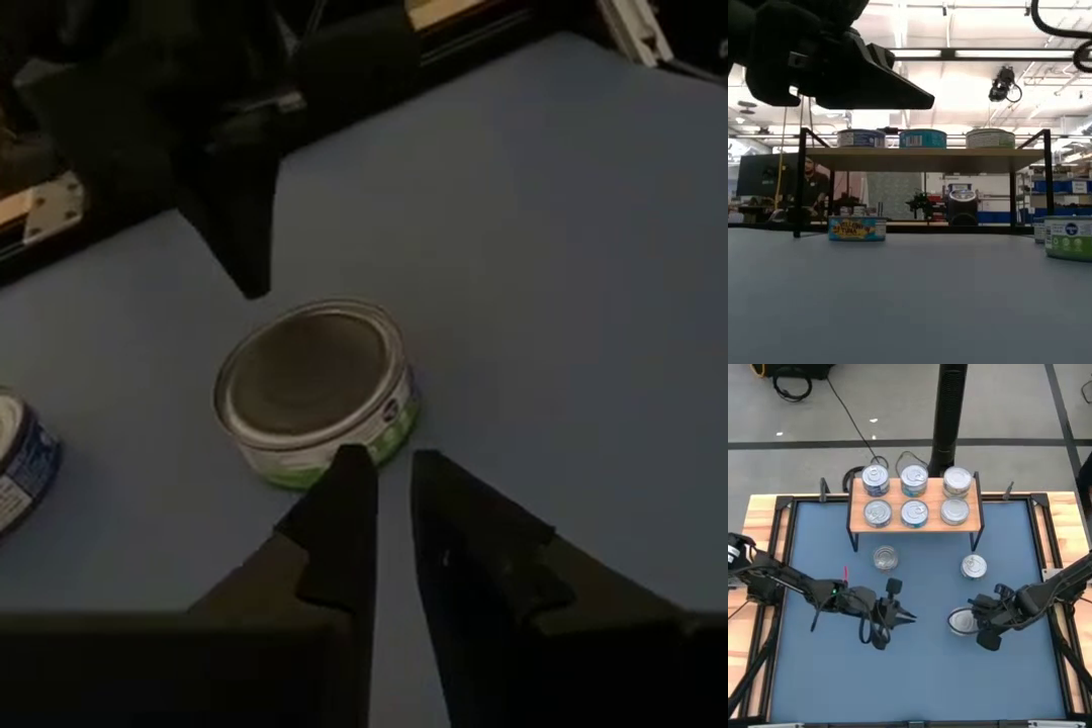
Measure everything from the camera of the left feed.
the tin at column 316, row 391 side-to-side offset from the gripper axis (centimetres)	2.1 to the left
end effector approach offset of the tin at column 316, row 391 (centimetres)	13.8
